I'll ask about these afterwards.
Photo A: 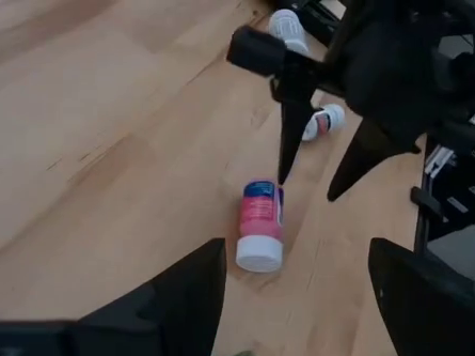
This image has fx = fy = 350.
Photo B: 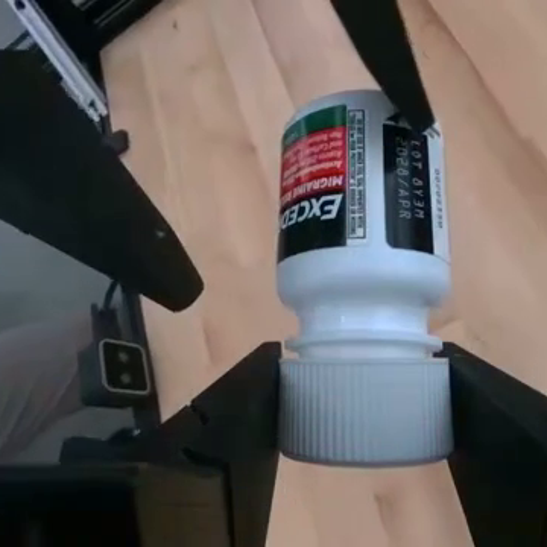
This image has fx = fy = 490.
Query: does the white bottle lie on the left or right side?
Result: right
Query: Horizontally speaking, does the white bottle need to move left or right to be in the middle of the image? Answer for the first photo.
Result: left
